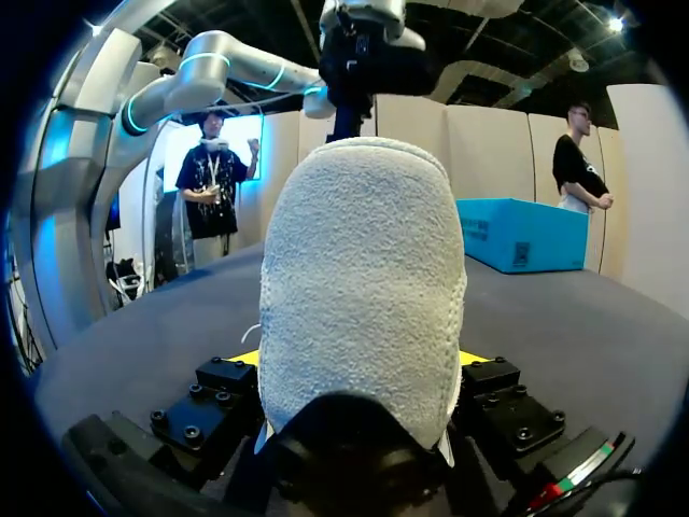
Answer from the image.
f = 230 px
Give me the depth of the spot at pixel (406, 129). 1.518 m.
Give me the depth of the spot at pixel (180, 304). 0.238 m.
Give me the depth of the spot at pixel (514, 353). 0.147 m.
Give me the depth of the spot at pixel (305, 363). 0.058 m.
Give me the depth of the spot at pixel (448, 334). 0.061 m.
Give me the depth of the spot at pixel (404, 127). 1.509 m.
